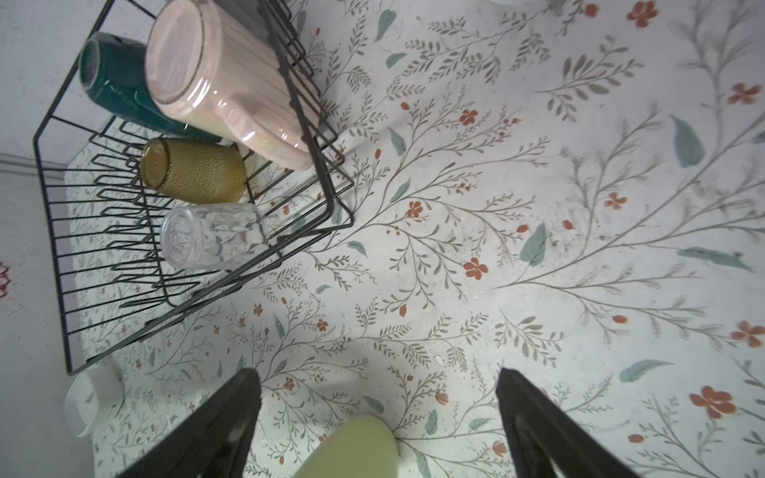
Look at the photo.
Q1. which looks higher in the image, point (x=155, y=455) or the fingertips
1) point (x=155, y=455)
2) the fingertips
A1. 2

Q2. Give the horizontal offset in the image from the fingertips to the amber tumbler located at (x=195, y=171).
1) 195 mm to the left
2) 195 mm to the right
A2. 1

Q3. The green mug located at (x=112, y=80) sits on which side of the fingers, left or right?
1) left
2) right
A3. 1

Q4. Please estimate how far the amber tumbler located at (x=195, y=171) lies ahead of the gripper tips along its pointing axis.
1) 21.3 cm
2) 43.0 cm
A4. 1

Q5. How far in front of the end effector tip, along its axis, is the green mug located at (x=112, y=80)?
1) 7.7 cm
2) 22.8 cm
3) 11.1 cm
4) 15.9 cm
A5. 2

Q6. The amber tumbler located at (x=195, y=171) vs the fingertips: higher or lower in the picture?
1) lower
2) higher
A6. 2

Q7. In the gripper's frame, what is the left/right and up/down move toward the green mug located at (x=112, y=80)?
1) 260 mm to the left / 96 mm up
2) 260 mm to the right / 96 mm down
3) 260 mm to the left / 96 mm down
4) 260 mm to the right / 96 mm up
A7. 1

